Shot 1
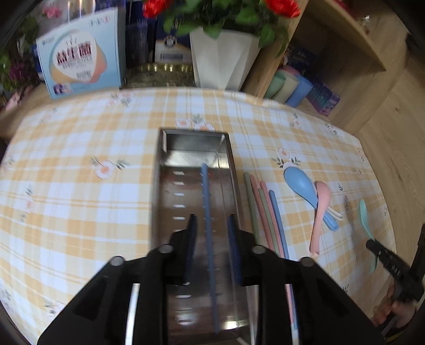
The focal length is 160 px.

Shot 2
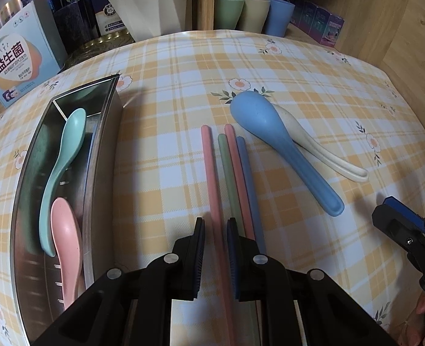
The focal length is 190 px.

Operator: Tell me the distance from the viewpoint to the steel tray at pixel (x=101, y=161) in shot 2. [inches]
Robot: About 4.6 inches
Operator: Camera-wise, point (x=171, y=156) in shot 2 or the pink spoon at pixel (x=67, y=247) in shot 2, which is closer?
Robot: The pink spoon at pixel (x=67, y=247) in shot 2
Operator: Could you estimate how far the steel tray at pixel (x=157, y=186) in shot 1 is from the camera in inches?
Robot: About 6.5 inches
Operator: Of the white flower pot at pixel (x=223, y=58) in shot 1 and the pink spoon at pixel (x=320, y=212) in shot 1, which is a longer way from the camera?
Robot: The white flower pot
